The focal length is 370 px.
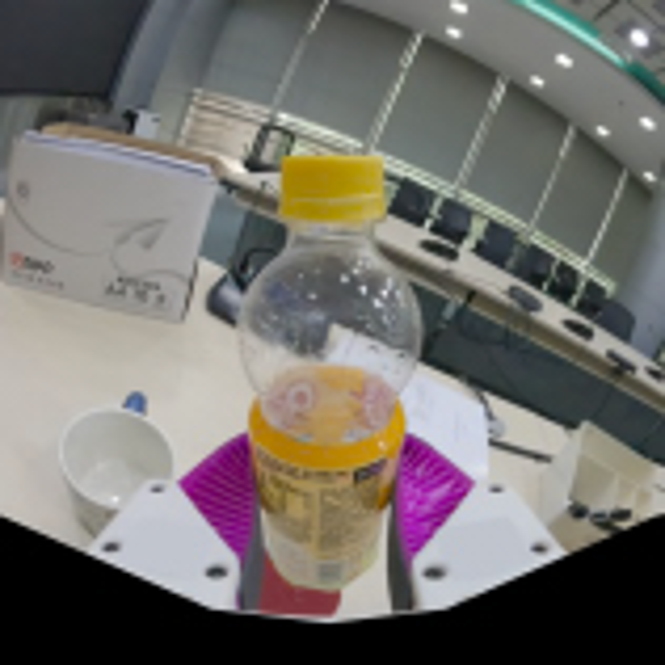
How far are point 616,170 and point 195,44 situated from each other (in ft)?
22.135

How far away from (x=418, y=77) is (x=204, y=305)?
197.52 inches

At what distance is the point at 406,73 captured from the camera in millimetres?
4005

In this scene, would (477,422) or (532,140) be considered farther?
(532,140)

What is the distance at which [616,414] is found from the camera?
2.521 meters

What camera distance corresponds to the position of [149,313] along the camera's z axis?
1.603 ft

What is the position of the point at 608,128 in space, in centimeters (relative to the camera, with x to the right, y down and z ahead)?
(381.5, -261.6, 330.1)

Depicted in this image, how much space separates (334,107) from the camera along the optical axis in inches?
168.87

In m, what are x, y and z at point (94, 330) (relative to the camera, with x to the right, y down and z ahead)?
(-0.317, 0.006, 0.418)

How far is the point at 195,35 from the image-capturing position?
327.0 cm

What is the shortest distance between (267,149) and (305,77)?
1155mm

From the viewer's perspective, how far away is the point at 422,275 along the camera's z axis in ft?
5.324

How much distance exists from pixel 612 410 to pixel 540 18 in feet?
11.802

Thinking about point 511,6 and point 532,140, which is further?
point 532,140

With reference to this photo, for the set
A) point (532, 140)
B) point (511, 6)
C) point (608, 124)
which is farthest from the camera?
point (532, 140)

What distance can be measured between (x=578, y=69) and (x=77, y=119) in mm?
5222

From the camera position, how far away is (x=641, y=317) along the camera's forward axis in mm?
3095

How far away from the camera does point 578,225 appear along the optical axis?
15.714 ft

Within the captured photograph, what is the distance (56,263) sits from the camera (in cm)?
39.5

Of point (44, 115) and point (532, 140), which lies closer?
point (44, 115)

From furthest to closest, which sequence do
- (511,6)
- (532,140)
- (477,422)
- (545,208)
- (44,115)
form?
(545,208) > (532,140) > (44,115) > (511,6) > (477,422)

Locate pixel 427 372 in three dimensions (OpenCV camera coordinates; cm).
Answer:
(17.9, 7.8, 68.0)

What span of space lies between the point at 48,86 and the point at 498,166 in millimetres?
5870
